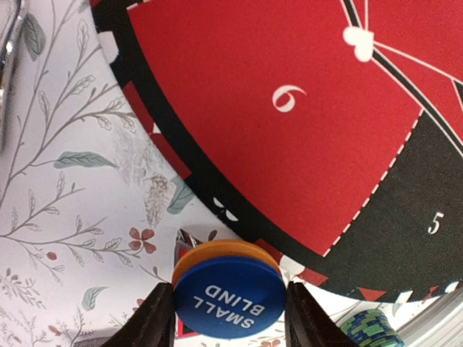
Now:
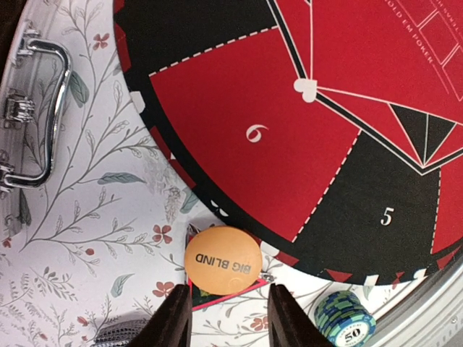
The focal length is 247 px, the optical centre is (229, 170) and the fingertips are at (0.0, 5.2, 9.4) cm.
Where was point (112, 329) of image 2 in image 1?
[88, 343]
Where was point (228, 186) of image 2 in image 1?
[241, 176]
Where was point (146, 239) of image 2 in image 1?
[120, 246]
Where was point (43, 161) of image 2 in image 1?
out of view
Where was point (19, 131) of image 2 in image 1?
out of view
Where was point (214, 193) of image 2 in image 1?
[219, 187]
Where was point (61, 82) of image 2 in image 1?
[11, 27]
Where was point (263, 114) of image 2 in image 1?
[299, 71]
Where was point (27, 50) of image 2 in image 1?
out of view
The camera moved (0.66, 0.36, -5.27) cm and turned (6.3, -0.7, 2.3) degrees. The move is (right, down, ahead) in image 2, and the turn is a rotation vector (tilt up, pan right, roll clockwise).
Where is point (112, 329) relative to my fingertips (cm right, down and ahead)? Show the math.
Same point in image 1: (88, 343)
Lens distortion: too large to triangulate
Depth ≈ 15.8 cm
Right of the camera ≈ -9.6 cm
Down from the camera ≈ 13.1 cm
From the fingertips = (right, down, depth) - fingertips = (-9.6, 13.1, 15.8) - (0.0, 5.2, 9.4) = (-9.6, 7.9, 6.4) cm
Between the fingers? no
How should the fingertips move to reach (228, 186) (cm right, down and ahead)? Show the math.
Same point in image 1: (241, 176)
Lens distortion: small
Corrected for the turn = (241, 176) rotated by (-6.3, 0.7, -2.3) degrees = (245, 203)
Parallax in x = 245 - 228 = 17 px
Pixels from centre = 245 - 229 = 16 px
Depth = (focal length * move right - pixels from centre * move ahead) / parallax = (247 * 0.66 - 16 * (-5.27)) / 17 = (163.02 - (-84.32)) / 17 = 247.34 / 17 = 14.5 cm
Right of the camera = (x - centre x) * depth / focal length = (228 - 229) * 14.5 / 247 = -0.1 cm
Down from the camera = (y - centre y) * depth / focal length = (186 - 170) * 14.5 / 247 = 0.9 cm
From the fingertips = (right, down, depth) - fingertips = (-0.1, 0.9, 14.5) - (0.0, 5.2, 9.4) = (-0.1, -4.3, 5.1) cm
Between the fingers? no
